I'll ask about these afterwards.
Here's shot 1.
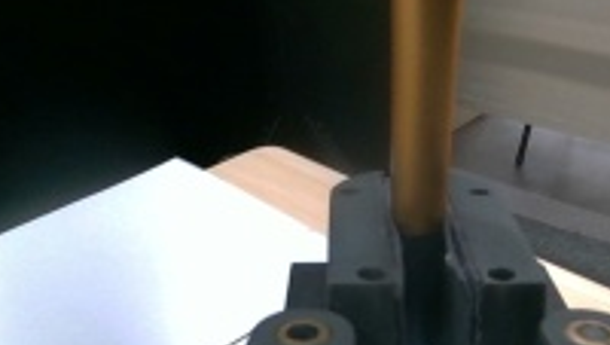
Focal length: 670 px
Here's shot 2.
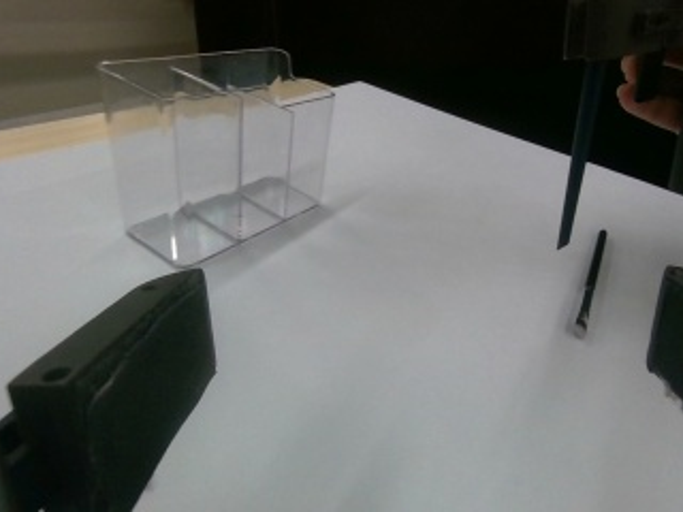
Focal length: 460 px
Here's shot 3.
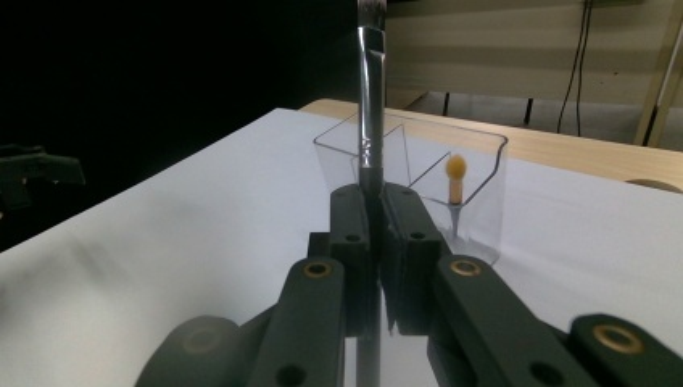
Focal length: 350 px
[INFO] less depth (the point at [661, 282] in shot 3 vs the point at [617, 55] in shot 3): the point at [661, 282] in shot 3
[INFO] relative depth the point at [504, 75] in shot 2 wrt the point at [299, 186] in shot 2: 1.5 ft
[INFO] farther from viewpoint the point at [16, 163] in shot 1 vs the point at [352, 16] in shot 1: the point at [352, 16] in shot 1
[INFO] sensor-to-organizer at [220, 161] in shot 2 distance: 0.9 ft
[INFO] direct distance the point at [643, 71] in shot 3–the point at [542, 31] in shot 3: 1.1 ft
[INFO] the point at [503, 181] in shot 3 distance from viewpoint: 0.7 ft
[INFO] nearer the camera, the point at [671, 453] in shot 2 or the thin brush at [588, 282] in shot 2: the point at [671, 453] in shot 2
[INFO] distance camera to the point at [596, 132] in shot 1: 4.8 ft
